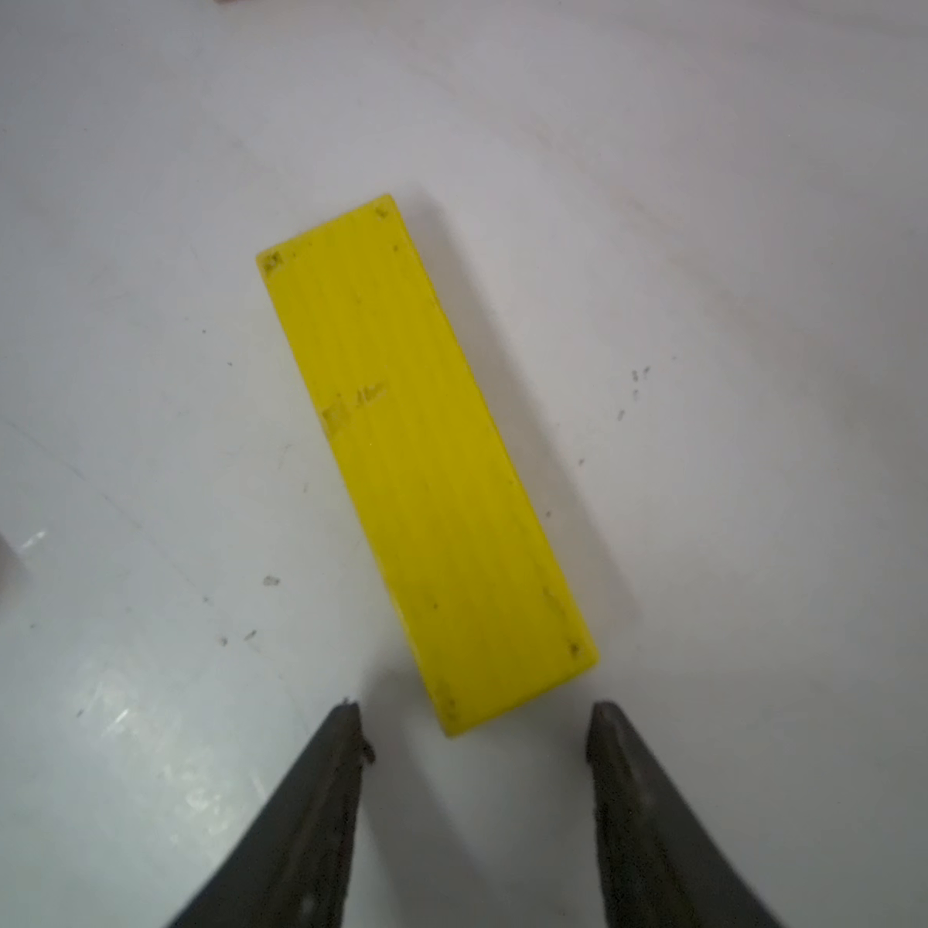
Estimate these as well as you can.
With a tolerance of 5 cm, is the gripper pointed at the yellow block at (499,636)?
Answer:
yep
